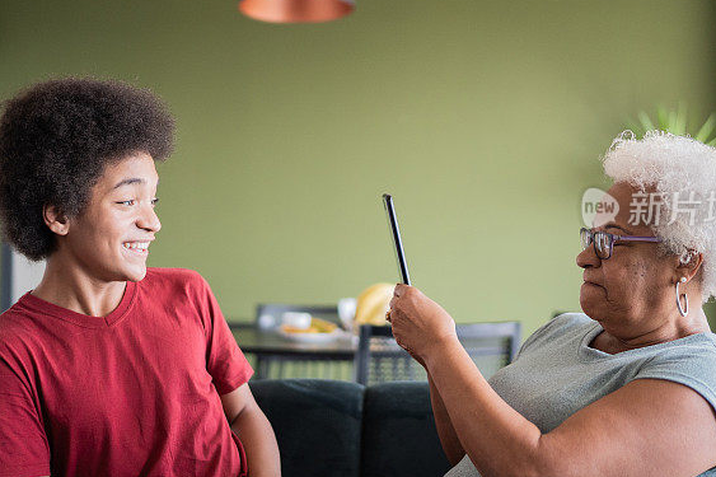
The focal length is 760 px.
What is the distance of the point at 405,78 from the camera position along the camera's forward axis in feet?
13.7

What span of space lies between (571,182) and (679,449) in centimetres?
324

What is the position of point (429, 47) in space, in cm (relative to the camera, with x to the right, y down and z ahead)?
(39, -106, 417)

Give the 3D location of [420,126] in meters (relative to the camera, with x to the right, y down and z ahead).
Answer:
(0.34, -0.62, 4.18)

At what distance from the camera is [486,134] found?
4159 mm

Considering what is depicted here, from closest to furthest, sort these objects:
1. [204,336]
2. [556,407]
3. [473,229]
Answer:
[556,407] → [204,336] → [473,229]

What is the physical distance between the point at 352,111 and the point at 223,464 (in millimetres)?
3079

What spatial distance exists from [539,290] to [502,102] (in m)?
1.05

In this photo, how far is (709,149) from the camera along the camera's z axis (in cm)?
136

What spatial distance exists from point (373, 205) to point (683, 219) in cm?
300

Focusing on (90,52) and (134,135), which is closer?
(134,135)

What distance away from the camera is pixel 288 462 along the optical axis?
1736mm

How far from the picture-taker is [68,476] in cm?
122

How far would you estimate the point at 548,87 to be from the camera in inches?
162

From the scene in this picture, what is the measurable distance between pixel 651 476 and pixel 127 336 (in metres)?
0.85

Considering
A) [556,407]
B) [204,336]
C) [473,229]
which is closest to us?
[556,407]

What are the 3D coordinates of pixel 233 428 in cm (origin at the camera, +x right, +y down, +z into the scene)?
(-24, 37, 150)

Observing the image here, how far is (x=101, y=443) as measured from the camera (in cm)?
123

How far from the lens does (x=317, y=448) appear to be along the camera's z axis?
68.6 inches

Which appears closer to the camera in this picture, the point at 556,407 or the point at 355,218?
the point at 556,407

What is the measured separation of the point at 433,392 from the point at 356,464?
0.39 m

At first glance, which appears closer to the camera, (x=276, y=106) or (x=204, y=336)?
(x=204, y=336)

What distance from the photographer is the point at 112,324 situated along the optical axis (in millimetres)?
1296
